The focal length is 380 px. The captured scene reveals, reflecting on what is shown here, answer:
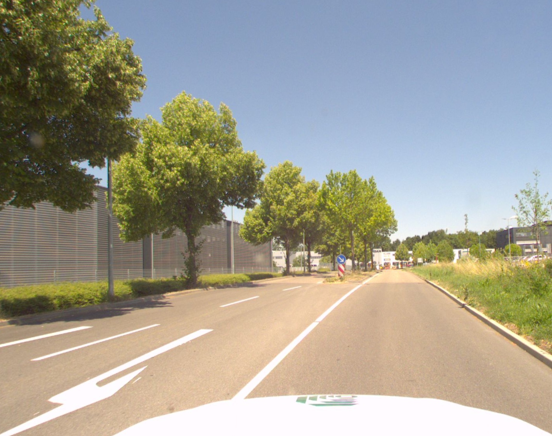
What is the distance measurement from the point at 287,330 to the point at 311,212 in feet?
84.9

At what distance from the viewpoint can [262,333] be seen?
715 cm

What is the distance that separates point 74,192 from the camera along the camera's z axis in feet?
41.6

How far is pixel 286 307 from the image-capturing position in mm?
10751

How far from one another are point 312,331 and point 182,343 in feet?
7.99

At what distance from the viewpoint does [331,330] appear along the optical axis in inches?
289

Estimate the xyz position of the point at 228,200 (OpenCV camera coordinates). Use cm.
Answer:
(-237, -84, 2059)

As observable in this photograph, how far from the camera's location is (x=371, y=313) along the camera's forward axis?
9.53 metres

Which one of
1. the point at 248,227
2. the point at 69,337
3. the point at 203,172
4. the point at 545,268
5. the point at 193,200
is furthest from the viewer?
the point at 248,227

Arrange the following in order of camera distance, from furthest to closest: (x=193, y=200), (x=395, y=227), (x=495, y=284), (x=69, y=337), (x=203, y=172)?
(x=395, y=227) → (x=203, y=172) → (x=193, y=200) → (x=495, y=284) → (x=69, y=337)

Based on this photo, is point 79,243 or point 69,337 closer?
point 69,337

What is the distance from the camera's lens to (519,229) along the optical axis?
592 inches

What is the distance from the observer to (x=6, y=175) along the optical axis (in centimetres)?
1039

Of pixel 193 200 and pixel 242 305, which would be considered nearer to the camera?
pixel 242 305

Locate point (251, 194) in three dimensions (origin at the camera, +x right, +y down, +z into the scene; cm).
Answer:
(-105, -109, 1879)

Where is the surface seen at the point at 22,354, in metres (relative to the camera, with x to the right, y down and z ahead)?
(-3.88, 2.12, 6.23)

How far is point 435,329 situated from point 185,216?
14463 millimetres

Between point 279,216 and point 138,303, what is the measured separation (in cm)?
1990

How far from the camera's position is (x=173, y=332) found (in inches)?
293

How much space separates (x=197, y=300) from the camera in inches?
525

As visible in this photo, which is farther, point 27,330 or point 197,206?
point 197,206

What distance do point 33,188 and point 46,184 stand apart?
4.77 ft

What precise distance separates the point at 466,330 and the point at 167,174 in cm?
1227
